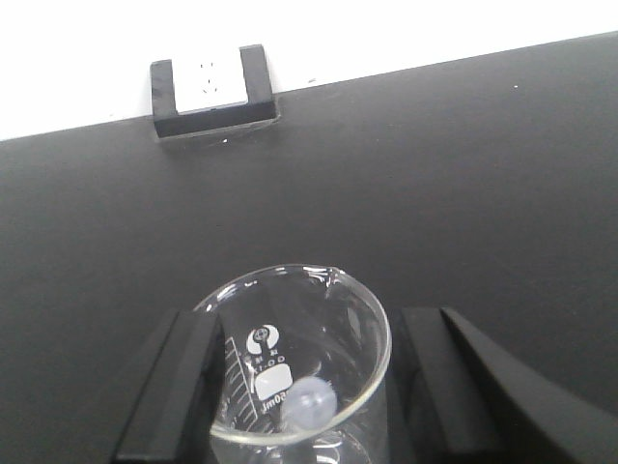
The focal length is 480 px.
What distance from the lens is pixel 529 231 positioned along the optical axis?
1.148 ft

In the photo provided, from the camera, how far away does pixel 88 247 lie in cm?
41.0

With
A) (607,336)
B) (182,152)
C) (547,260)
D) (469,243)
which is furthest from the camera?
(182,152)

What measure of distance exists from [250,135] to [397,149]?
174mm

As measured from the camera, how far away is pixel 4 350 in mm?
320

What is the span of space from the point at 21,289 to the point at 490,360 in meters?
0.385

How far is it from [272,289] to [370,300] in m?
0.043

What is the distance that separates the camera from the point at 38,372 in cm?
29.9

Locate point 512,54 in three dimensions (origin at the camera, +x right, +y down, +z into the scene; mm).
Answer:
(276, -221, 653)

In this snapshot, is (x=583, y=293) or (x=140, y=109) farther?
(x=140, y=109)

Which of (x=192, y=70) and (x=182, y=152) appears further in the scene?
(x=192, y=70)

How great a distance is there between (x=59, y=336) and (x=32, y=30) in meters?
0.437

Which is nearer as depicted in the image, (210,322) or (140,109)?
(210,322)

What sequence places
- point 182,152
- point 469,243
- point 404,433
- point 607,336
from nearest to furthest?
point 404,433
point 607,336
point 469,243
point 182,152

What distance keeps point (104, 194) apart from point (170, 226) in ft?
0.366

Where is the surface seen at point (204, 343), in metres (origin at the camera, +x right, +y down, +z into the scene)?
(-0.021, 0.026, 0.098)

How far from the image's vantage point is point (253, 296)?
199 mm

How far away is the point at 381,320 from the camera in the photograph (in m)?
0.173

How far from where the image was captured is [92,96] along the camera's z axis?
0.635 metres

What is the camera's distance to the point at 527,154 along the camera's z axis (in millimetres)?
440

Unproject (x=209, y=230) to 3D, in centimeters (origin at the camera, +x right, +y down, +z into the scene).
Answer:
(-8.5, 1.1, 40.6)

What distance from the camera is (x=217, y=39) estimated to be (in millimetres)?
612

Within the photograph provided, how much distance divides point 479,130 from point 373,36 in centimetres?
22.8
